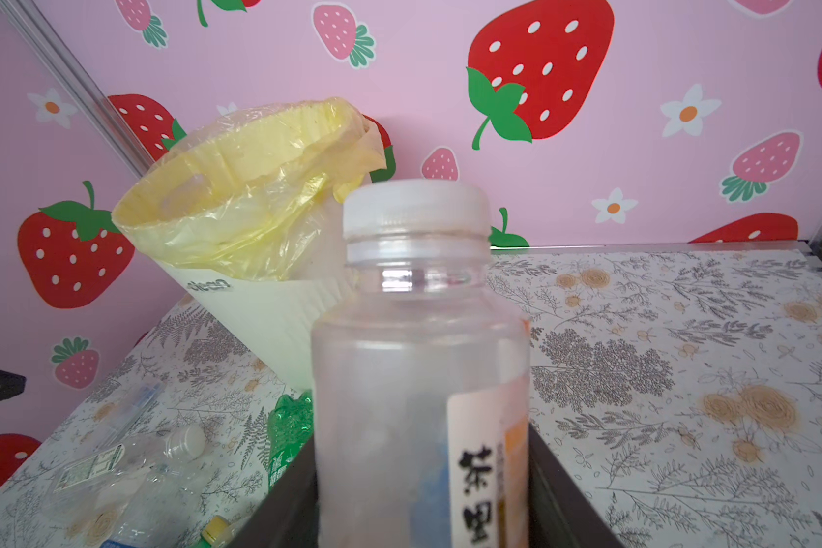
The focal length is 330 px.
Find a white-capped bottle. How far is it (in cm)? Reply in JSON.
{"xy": [429, 420], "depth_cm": 6.5}
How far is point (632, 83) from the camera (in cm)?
42.3
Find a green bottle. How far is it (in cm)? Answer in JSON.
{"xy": [217, 525], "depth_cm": 33.9}
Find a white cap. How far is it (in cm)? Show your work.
Position in the image: (400, 205)
Edges: (344, 210), (489, 207)
Size in pixels = sqrt((489 - 344)^2 + (210 - 207)^2) = 145 px
Real size ≈ 3.6 cm
Distance = focal length * real size / size in pixels = 330 * 3.6 / 145 = 8.2 cm
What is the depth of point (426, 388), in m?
0.07
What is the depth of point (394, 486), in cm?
6.6
